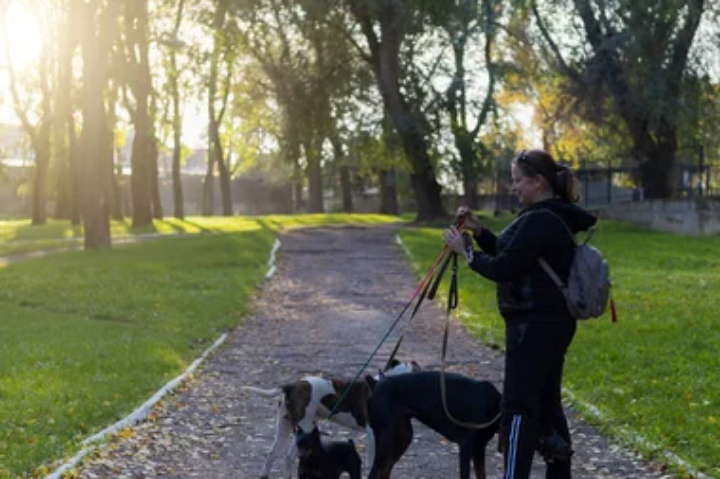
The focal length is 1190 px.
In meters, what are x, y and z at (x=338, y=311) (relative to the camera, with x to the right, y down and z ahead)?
(-0.36, 1.20, 19.98)

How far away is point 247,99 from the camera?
52.7 meters

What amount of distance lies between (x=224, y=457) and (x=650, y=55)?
31.4 m

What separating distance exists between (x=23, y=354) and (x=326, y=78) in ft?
92.4

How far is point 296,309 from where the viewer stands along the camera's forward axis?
20571 millimetres

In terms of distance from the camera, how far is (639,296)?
19.9 m

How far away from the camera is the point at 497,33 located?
1584 inches

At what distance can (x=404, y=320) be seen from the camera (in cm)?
1893

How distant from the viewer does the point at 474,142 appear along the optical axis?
132ft

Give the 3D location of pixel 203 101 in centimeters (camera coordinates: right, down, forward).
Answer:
(-786, -697, 6020)

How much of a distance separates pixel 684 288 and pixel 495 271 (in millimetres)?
14872

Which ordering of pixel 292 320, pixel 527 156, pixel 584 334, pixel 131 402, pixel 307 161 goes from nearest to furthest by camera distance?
pixel 527 156, pixel 131 402, pixel 584 334, pixel 292 320, pixel 307 161

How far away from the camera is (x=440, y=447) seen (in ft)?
32.0

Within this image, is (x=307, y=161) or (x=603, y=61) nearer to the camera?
(x=603, y=61)

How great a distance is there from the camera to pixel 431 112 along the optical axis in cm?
3997

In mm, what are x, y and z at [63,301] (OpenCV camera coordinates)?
(-5163, 1088, 21011)

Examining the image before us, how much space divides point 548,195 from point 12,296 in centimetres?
1670

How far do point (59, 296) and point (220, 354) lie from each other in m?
7.32

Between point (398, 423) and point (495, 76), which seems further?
point (495, 76)

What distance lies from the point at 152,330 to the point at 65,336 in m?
1.51

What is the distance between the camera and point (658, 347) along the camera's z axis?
46.5 ft

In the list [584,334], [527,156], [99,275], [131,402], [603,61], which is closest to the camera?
[527,156]

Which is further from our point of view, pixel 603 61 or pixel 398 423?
pixel 603 61
